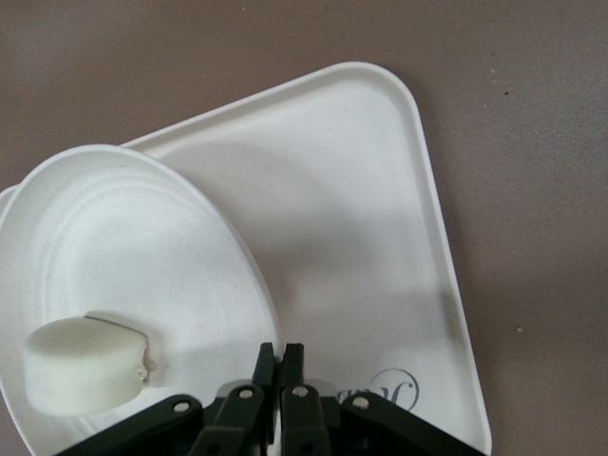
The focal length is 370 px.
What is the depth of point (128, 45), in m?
0.231
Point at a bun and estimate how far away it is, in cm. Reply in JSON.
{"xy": [85, 368], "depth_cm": 16.6}
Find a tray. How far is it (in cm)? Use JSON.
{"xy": [380, 228], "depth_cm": 19.0}
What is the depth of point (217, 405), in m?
0.119
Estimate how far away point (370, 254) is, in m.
0.193
